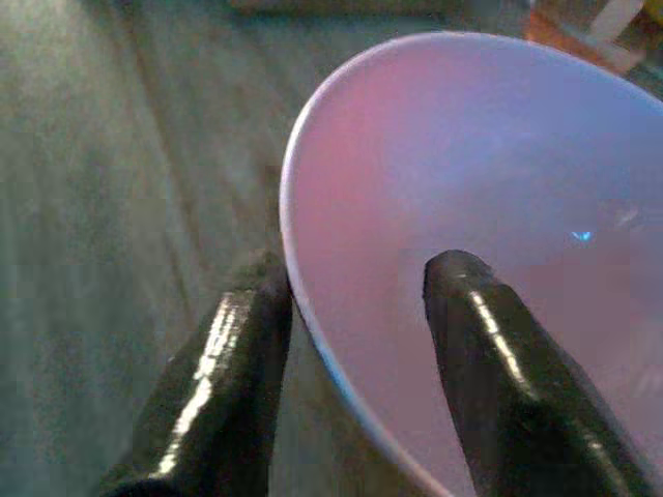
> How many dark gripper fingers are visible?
There are two dark gripper fingers.
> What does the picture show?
Two shiny dark gripper fingers straddle the rim of a pale pinkish-purple bowl on a greyish, wood-like surface.
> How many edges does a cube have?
Twelve edges
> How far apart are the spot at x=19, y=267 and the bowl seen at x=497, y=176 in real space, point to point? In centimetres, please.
15.8 centimeters
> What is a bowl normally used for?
It is normally used for holding or serving food.
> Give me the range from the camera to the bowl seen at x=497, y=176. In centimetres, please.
15.5 centimeters
